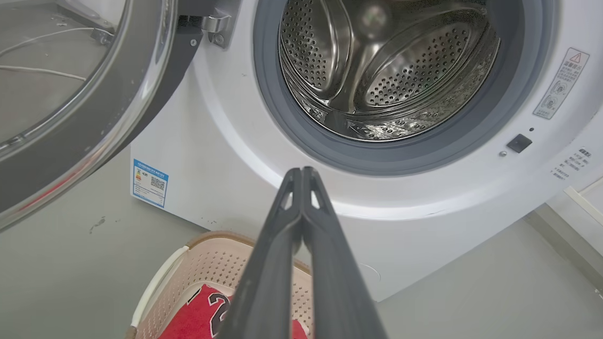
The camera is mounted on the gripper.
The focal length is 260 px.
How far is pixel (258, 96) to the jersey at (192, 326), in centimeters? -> Approximately 36.9 centimeters.
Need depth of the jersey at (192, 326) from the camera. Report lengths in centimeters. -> Approximately 41.5 centimeters.
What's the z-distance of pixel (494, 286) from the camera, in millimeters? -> Approximately 867 millimeters.
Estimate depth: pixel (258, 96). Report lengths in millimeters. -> Approximately 374 millimeters.
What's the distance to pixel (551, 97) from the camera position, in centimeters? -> Approximately 29.6 centimeters.
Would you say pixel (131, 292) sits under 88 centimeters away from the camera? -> Yes.
